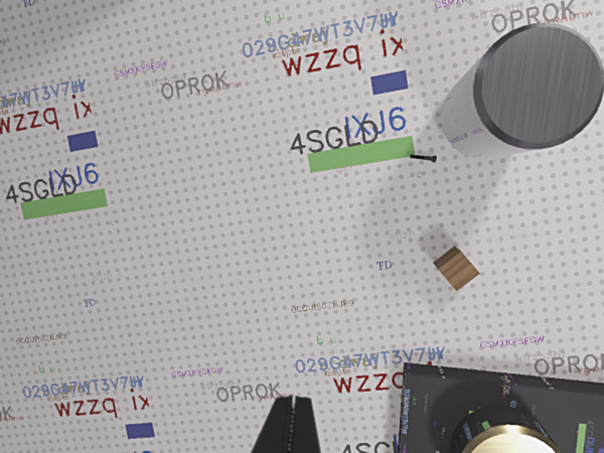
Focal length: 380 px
<question>to reach the bolt the gripper should move how much each direction in its frame
Round it.</question>
<answer>right 0.09 m, up 0.01 m and forward 0.25 m</answer>
<question>Along the approach vector, what's the offset from the TCP to the block? Round it.</question>
<answer>0.20 m</answer>
<question>Looking through the gripper camera, what's the vertical distance between the gripper's aim line and the can at (524, 93)? Round it.</question>
<answer>up 0.07 m</answer>
<question>my fingertips and the spot at pixel (446, 9), less than 0.69 m apart? (Y/N)</question>
<answer>Y</answer>
<question>What move in the gripper's own frame would carry the fingertips to the spot at pixel (403, 33)? Round it.</question>
<answer>right 0.07 m, up 0.11 m and forward 0.29 m</answer>
<question>How much more must the gripper move forward for its fingers to be level with the can at (524, 93)? Round it.</question>
<answer>0.16 m</answer>
<question>Would a move to the left bring the gripper in line with the block? (Y/N)</question>
<answer>N</answer>
<question>By how much, and which way, is the can at (524, 93) off to the side of the gripper? Round it.</question>
<answer>right 0.12 m</answer>
